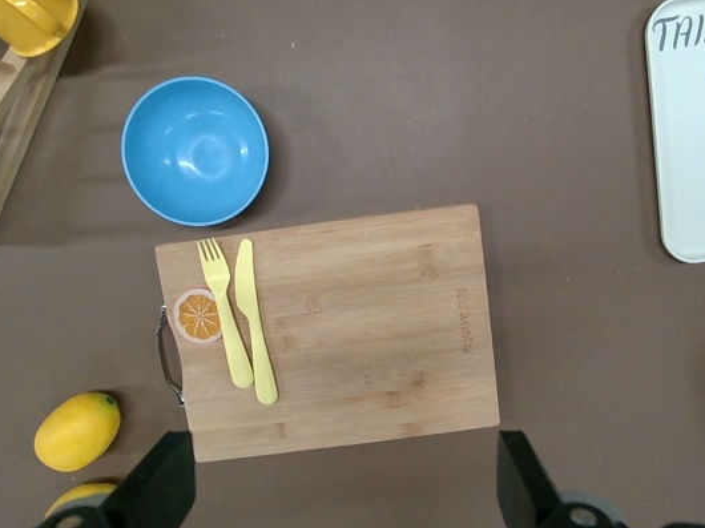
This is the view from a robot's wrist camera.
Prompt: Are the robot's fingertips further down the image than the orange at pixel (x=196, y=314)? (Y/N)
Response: Y.

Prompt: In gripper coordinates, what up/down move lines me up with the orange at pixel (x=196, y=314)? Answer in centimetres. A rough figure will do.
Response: 4 down

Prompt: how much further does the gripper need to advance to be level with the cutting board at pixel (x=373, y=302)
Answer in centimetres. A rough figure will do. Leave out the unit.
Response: 36

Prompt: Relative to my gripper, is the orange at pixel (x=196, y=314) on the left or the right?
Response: left

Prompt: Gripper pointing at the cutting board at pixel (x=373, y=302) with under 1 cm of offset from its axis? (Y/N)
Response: N.

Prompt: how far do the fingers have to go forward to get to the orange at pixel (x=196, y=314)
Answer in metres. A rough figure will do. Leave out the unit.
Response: 0.36

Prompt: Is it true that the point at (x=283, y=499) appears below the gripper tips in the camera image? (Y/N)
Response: Y.

